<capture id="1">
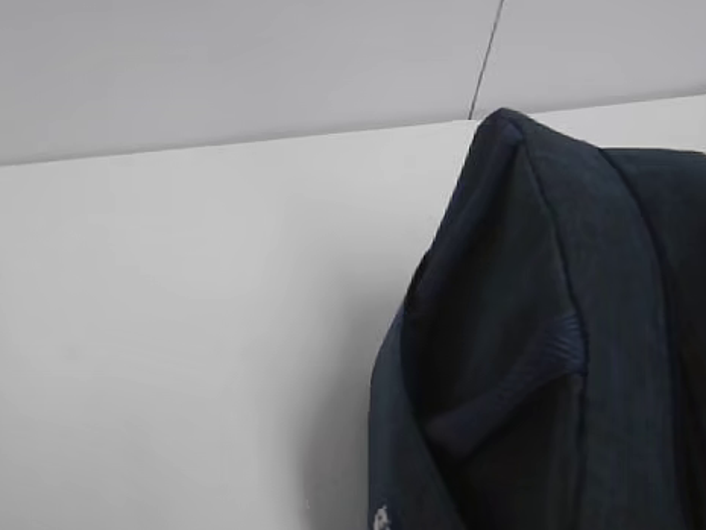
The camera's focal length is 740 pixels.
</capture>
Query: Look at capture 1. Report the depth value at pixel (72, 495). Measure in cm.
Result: 32.5
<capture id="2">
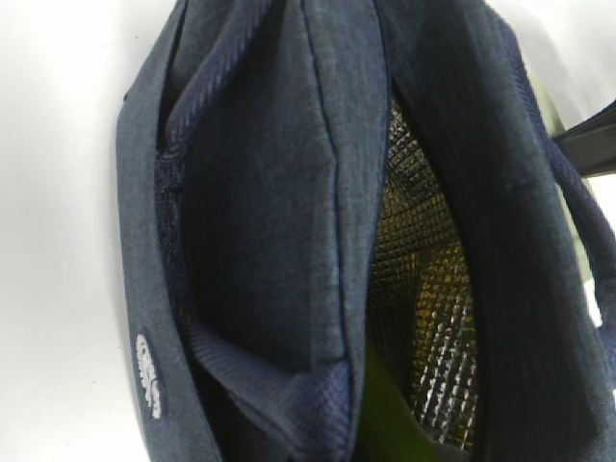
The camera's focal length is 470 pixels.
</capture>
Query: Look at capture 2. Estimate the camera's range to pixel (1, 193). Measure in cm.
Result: 22.8
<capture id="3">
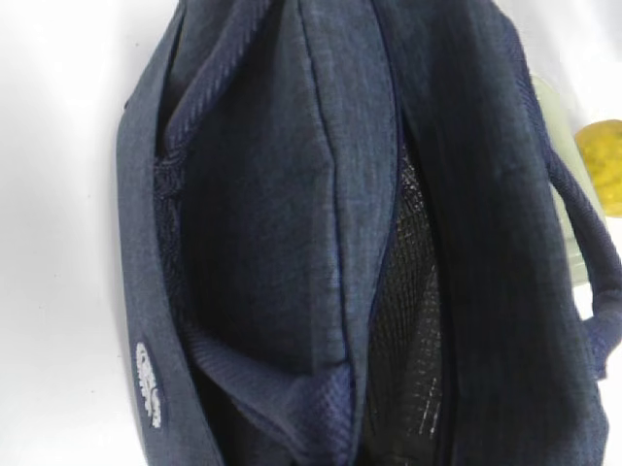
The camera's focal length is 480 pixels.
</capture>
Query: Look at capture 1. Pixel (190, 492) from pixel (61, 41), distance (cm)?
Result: 27.1
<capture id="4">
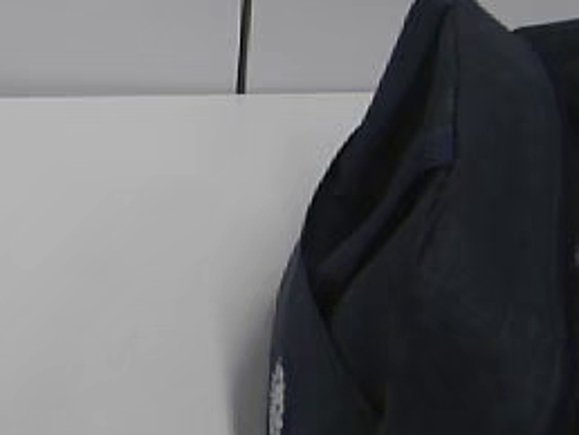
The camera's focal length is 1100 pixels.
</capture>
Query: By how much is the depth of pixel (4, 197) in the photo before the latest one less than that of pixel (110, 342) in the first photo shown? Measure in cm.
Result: 14.0
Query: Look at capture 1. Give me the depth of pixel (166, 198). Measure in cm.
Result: 44.7
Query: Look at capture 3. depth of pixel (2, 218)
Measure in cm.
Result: 23.5
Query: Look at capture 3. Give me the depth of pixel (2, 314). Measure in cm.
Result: 23.3
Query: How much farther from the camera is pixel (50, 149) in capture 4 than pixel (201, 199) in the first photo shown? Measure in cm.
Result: 13.5
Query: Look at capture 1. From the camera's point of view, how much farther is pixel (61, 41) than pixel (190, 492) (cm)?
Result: 11.2
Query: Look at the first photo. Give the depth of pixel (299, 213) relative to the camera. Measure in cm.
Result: 45.4
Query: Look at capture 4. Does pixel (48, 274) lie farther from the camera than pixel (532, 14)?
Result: No.
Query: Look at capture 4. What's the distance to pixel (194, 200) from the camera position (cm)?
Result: 55.8
